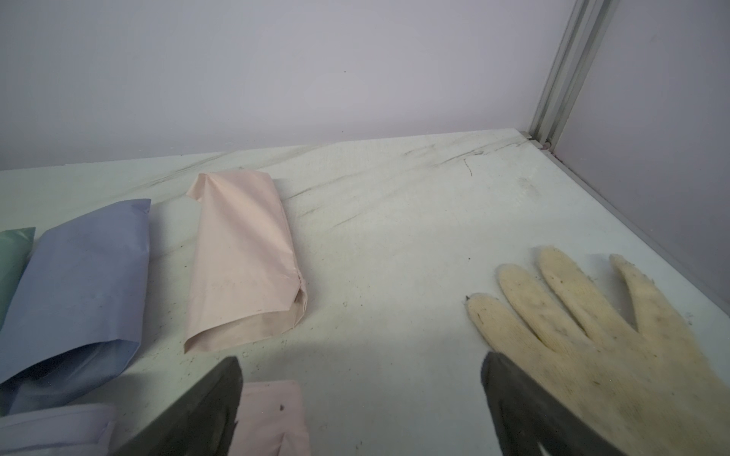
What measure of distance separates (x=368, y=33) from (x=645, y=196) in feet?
1.161

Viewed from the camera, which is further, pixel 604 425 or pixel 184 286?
pixel 184 286

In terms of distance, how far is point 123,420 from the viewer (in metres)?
0.146

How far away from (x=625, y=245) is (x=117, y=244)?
0.434 metres

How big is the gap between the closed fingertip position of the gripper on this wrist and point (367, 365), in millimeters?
73

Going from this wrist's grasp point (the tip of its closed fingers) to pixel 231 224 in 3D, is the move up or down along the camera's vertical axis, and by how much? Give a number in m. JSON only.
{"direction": "up", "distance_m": 0.051}

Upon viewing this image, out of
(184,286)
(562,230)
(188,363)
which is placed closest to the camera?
(188,363)

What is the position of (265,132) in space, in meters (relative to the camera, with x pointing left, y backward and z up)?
(0.148, -0.399, 0.133)

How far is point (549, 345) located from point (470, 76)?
1.129 ft

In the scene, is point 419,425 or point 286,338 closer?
point 419,425

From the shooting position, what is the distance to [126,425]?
5.68 inches

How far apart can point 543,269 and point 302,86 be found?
353 mm

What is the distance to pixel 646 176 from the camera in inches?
10.19

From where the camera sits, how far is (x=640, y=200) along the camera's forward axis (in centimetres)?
26.4

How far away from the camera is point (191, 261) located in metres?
0.229

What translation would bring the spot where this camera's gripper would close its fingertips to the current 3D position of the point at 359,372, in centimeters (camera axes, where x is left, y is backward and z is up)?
(0.1, -6.2, -3.4)

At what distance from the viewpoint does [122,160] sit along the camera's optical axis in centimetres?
37.6

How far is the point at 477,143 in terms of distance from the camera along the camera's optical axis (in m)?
0.363

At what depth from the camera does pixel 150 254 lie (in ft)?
0.780

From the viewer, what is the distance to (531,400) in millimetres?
71

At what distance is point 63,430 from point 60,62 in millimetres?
438

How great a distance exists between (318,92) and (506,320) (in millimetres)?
349

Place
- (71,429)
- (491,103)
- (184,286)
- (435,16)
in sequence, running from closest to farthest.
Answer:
(71,429) < (184,286) < (435,16) < (491,103)

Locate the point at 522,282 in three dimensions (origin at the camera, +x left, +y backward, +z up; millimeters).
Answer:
(-121, -191, -41)

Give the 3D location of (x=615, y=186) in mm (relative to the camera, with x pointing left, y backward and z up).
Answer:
(-291, -291, 41)

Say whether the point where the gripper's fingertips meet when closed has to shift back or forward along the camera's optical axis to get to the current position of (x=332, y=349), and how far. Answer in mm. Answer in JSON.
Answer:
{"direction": "forward", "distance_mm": 74}

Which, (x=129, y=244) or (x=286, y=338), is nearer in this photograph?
(x=286, y=338)
